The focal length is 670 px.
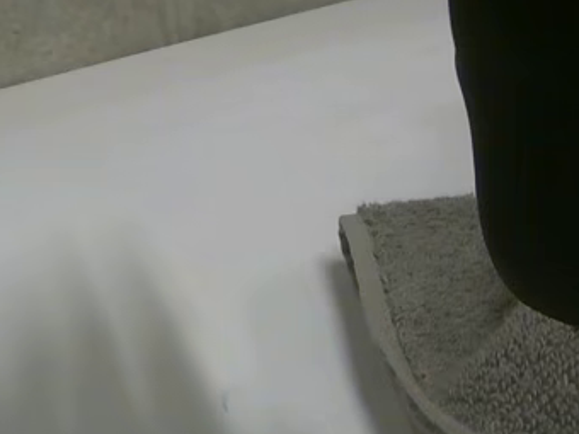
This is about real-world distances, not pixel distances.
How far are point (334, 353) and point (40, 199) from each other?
8.65 inches

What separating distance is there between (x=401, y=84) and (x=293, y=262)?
22.6 cm

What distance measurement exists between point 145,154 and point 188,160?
0.123ft

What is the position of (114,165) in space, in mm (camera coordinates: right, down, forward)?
(-108, -32, 405)

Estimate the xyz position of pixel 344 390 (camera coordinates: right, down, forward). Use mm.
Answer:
(17, 54, 217)

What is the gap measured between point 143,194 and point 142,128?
0.11 m

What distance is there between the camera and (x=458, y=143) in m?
0.37

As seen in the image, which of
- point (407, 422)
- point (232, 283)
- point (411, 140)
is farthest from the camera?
point (411, 140)

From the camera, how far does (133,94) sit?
0.54m

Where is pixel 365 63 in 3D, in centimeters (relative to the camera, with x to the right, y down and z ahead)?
(5.8, -12.0, 52.3)

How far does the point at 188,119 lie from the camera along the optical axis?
0.46m

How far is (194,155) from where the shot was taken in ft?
1.31

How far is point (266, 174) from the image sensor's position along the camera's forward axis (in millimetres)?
362

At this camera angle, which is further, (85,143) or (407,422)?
(85,143)

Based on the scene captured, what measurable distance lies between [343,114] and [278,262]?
174 millimetres

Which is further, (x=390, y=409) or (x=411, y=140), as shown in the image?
(x=411, y=140)

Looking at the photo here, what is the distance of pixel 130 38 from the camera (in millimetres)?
670

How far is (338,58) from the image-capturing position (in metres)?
0.54

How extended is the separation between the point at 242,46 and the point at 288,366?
460 millimetres

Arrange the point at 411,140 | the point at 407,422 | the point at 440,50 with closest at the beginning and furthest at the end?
the point at 407,422 → the point at 411,140 → the point at 440,50

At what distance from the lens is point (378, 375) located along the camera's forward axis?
0.728ft

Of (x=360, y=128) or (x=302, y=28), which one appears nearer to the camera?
(x=360, y=128)

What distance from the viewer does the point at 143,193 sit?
0.36 metres
